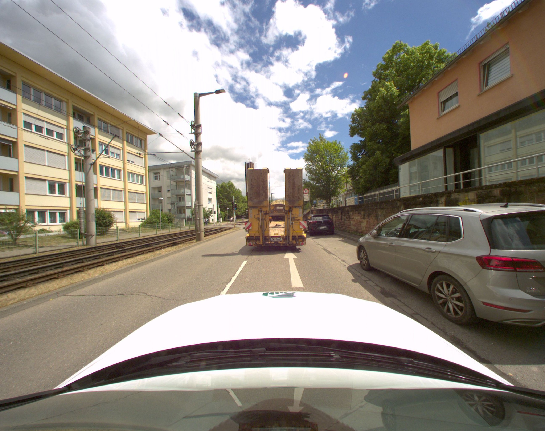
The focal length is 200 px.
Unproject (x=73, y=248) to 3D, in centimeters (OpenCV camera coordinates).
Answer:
(-1241, 207, 1246)

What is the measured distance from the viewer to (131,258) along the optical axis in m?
8.42

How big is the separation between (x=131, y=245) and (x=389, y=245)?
591 inches

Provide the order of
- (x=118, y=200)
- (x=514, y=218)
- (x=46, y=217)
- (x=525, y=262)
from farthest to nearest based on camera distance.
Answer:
1. (x=118, y=200)
2. (x=46, y=217)
3. (x=514, y=218)
4. (x=525, y=262)

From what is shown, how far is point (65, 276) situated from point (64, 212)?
19.6 meters

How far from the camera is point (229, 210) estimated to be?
67.9 metres

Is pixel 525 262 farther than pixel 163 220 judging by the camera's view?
No

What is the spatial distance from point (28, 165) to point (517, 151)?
101 feet

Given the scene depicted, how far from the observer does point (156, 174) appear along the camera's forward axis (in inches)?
1917

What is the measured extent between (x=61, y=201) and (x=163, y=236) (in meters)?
10.1

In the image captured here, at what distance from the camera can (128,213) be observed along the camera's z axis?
26920 millimetres

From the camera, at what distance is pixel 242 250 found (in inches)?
360

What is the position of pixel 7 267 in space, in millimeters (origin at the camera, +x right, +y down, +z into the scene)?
(-9469, 1845, 7174)

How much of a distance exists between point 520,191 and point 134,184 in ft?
113

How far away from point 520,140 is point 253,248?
1041 cm

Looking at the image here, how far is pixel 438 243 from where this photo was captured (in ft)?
10.1

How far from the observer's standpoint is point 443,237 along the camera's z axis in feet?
9.64

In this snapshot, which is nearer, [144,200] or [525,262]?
[525,262]

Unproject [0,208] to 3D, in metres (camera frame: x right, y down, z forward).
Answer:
(-20.84, -0.44, 15.41)

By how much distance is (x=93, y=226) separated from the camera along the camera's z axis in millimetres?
13531

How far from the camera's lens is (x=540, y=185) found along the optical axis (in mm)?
3736

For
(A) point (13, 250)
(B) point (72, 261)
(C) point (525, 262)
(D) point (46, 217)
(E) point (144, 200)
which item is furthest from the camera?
(E) point (144, 200)

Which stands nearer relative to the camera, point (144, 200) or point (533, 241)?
point (533, 241)
